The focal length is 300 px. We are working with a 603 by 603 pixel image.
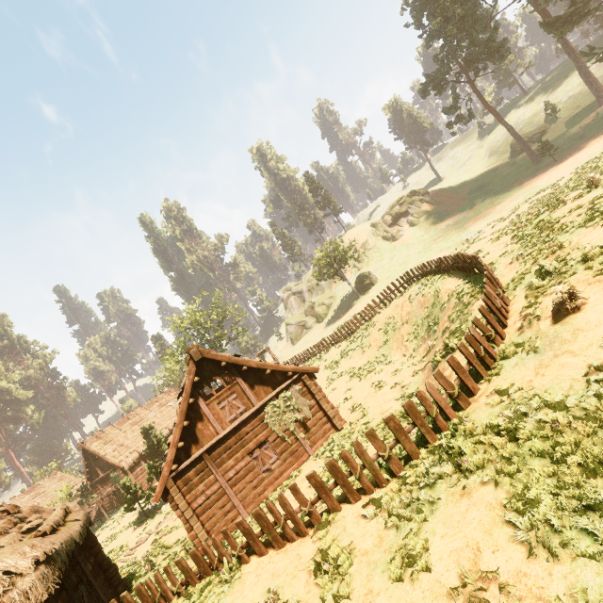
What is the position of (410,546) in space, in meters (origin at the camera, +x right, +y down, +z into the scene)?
(1.97, 4.44, 5.45)

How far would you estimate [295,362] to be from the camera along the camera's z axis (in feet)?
118

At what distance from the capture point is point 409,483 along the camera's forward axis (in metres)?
6.97

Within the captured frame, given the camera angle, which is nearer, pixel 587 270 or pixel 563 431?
pixel 563 431

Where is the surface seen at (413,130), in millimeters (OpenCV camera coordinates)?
(28537, -43709, 77062)

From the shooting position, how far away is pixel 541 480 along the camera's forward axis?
4.89 metres

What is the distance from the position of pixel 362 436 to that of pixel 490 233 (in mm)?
25796

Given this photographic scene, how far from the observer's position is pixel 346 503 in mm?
7934

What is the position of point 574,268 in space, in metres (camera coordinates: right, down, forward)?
(8.29, -1.02, 9.16)

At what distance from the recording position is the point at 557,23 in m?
32.0

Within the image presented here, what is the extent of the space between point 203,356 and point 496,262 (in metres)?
15.2

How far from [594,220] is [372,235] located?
1972 inches

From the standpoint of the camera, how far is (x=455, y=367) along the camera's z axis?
8258 millimetres

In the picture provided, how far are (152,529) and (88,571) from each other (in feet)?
36.6

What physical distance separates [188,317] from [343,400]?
1243 inches

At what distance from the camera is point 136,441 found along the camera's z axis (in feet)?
110

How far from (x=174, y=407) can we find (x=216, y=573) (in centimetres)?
3466

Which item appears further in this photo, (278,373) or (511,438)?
(278,373)

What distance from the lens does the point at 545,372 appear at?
7156mm

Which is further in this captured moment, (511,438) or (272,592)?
(272,592)

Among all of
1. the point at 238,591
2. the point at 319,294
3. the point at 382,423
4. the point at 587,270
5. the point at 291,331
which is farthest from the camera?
the point at 319,294

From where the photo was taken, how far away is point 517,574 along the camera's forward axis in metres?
4.13

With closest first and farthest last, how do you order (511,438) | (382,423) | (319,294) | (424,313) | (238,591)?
(511,438)
(238,591)
(382,423)
(424,313)
(319,294)
